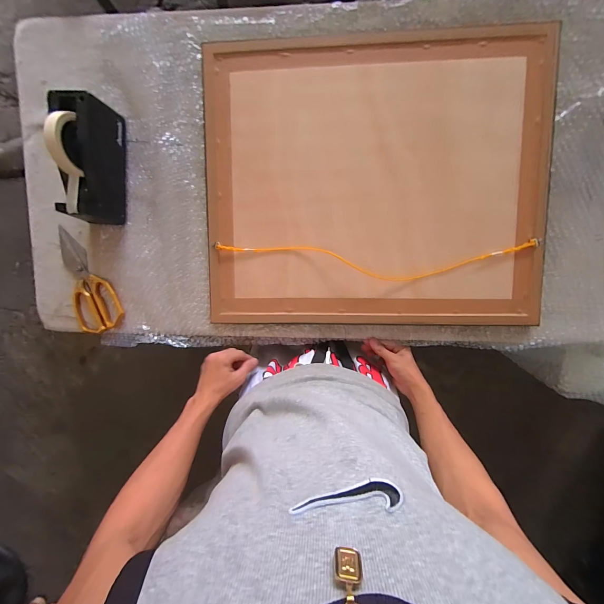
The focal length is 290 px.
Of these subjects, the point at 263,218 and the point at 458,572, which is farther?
the point at 263,218

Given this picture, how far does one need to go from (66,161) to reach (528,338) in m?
0.867

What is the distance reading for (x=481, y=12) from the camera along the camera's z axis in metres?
0.498

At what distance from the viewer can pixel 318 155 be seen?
529mm

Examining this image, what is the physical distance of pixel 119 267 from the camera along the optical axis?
59.4cm

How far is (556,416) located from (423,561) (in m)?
1.697

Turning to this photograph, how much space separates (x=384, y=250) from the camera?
1.758 ft

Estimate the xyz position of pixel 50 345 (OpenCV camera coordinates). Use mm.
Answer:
(-1173, 203, 1372)

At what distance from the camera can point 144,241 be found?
582 mm

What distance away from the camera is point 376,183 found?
1.732 ft

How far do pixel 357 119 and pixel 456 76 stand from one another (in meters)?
0.177

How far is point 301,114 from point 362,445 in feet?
1.751

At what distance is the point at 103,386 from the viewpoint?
60.64 inches

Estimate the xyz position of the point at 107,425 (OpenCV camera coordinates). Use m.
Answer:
(-1.100, 0.695, 1.659)

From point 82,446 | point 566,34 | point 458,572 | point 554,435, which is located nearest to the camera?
point 458,572

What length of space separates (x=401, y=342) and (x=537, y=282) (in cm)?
26.0

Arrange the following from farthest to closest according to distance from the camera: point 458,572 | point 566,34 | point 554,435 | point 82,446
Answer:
1. point 82,446
2. point 554,435
3. point 566,34
4. point 458,572

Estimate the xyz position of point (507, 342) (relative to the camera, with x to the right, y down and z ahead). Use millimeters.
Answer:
(390, 76, 557)

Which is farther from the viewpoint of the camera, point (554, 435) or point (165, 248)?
point (554, 435)

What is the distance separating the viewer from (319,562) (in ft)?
0.540

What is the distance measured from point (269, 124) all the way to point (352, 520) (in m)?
0.585

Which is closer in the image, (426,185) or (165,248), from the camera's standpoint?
(426,185)

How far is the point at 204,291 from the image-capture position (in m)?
0.589
